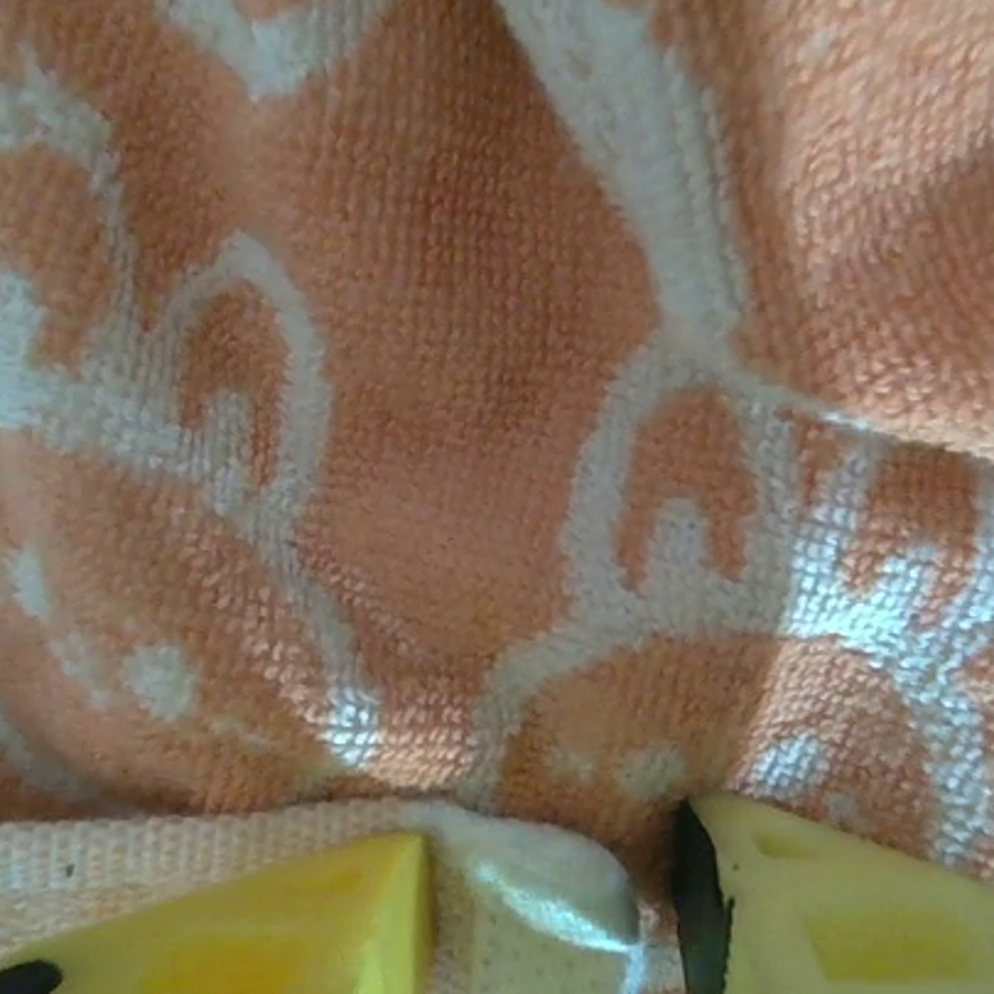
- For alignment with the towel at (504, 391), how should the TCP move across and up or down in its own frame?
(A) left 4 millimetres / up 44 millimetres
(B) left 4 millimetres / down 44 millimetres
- (A) left 4 millimetres / up 44 millimetres
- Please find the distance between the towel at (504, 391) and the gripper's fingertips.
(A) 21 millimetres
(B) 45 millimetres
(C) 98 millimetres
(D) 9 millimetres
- (B) 45 millimetres
